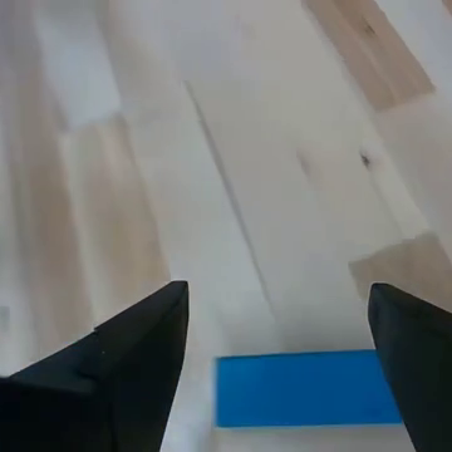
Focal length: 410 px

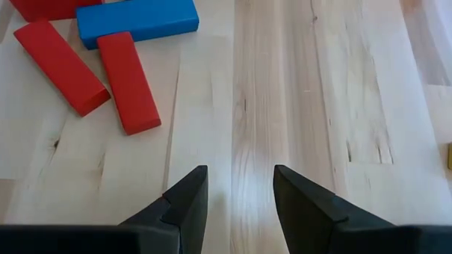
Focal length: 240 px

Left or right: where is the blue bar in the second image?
Left
